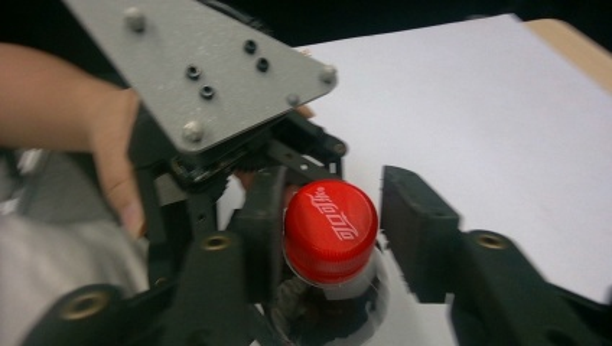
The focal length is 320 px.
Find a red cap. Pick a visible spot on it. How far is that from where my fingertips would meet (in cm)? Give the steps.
Where the fingertips would meet: at (330, 191), depth ≈ 11.2 cm
Red cap: at (331, 222), depth ≈ 10.3 cm
Ahead = object depth − fingertip depth = 10.3 − 11.2 = -0.9 cm
Right of the fingertips ≈ 0.0 cm
Down from the fingertips ≈ 1.0 cm
Total distance = √(ahead² + right² + down²) = √((-0.9)² + 0.0² + 1.0²) = 1.3 cm
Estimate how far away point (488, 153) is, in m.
0.35
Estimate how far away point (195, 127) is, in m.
0.09
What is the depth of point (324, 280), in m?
0.11
